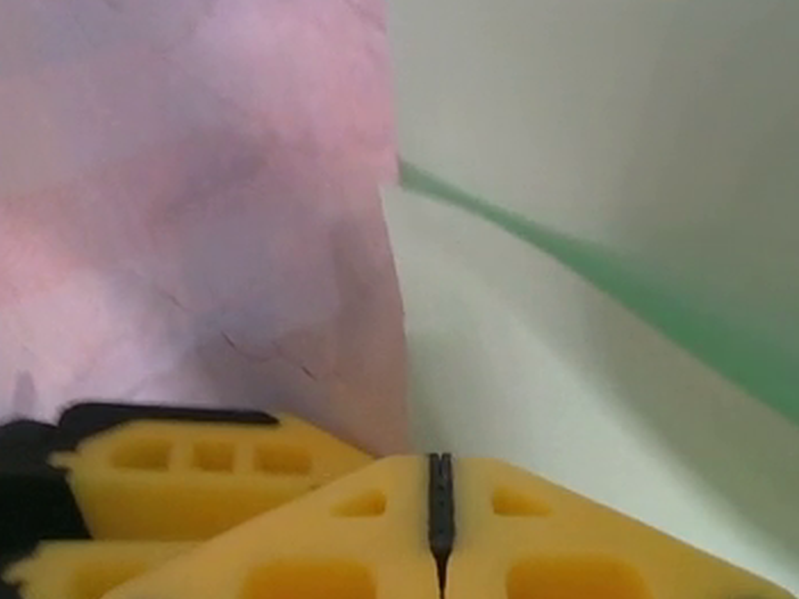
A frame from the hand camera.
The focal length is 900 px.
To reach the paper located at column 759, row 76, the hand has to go right.
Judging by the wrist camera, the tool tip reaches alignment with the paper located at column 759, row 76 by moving up.
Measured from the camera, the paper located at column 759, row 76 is 87 millimeters away.
